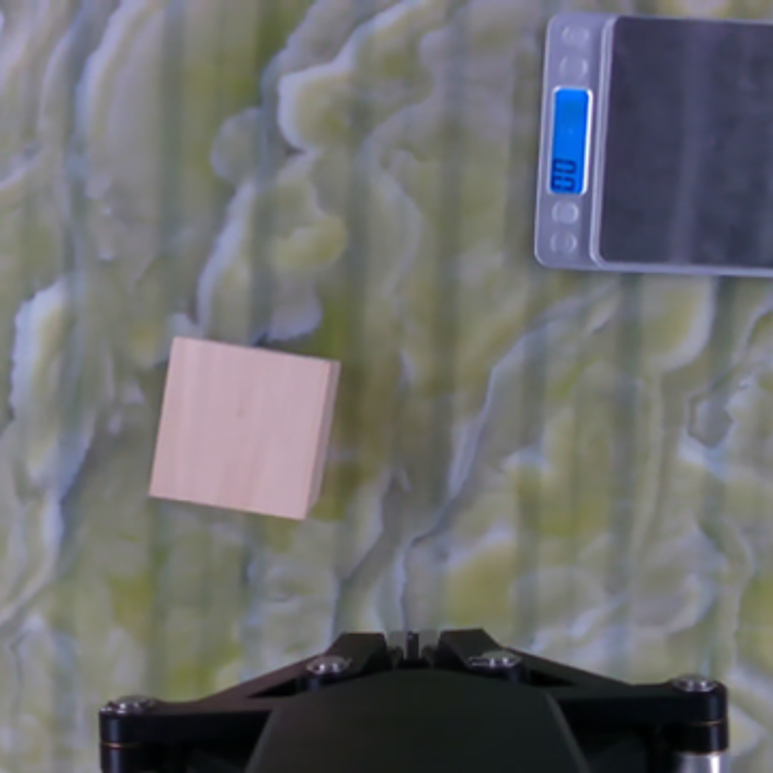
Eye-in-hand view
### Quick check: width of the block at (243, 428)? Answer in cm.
Around 6.2 cm

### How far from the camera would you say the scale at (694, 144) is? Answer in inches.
Around 15.9 in

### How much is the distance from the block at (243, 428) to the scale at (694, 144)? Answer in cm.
Around 21.9 cm

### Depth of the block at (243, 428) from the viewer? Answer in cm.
Around 36.2 cm

